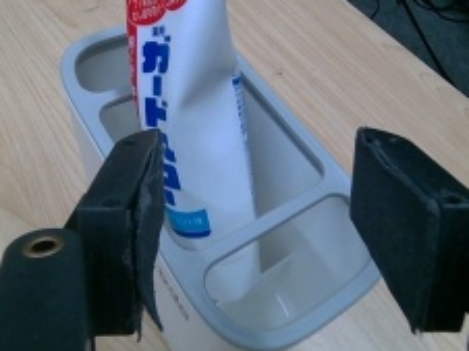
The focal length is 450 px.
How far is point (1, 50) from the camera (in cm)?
34.4
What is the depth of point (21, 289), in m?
0.06
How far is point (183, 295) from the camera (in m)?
0.14
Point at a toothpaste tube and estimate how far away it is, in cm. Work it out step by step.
Location: (183, 63)
Opposite edges: (137, 107), (242, 94)
Size in the image = √((242 - 137)² + (107 - 94)²) = 106 px
Actual size ≈ 4.1 cm
Depth = focal length · actual size / size in the image = 450 · 4.1 / 106 = 17.4 cm
